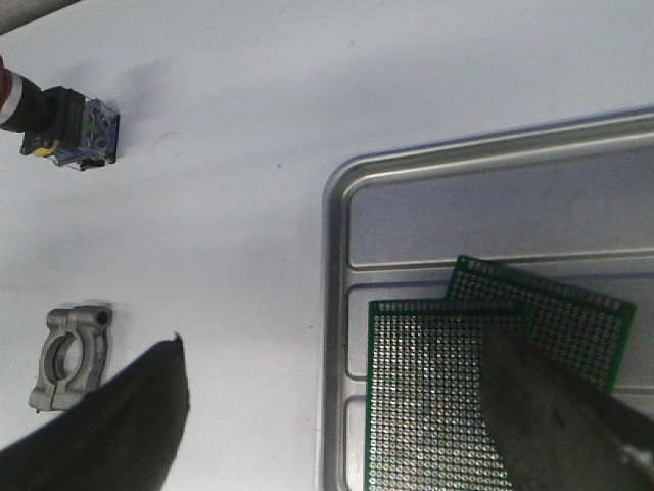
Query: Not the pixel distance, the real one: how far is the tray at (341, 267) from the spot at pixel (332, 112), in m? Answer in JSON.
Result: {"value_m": 0.078}
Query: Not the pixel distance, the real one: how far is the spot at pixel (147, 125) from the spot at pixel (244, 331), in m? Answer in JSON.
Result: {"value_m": 0.143}
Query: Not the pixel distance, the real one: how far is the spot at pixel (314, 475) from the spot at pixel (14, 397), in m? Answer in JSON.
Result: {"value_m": 0.193}
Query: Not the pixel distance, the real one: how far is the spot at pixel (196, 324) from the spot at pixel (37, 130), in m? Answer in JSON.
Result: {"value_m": 0.136}
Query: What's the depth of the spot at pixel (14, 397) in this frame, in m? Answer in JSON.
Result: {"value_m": 0.291}
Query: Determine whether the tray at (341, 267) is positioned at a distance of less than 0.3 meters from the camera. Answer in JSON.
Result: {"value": true}
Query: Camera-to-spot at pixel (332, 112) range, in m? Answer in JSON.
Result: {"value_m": 0.245}
